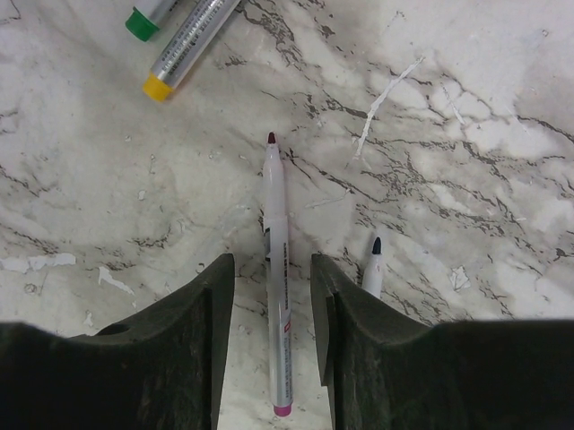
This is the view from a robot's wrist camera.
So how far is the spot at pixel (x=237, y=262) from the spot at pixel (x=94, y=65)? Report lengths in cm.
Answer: The distance is about 9.7 cm.
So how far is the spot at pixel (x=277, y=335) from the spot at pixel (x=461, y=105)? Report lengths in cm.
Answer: The distance is about 12.1 cm.
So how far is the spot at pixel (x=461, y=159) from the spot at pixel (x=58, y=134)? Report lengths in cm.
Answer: The distance is about 16.4 cm.
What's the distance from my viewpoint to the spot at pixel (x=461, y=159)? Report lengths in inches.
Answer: The camera is 5.5 in from the spot at pixel (x=461, y=159).
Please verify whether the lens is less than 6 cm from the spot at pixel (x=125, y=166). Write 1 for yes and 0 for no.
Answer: 0
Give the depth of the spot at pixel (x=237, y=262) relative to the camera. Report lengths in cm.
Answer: That's 15.7 cm.
